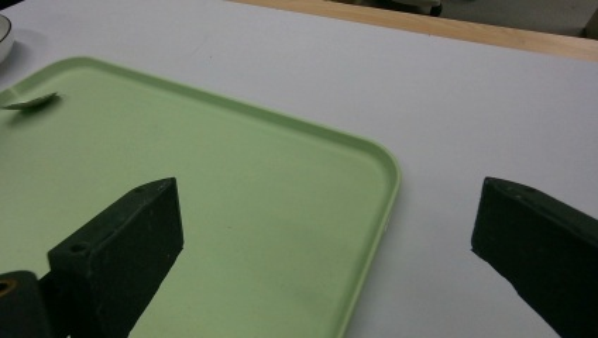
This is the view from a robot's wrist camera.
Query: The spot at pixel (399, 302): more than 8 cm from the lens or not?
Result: Yes
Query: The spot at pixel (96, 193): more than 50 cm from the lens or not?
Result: No
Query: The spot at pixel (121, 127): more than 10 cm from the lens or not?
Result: Yes
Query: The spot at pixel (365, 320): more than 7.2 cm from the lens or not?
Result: Yes
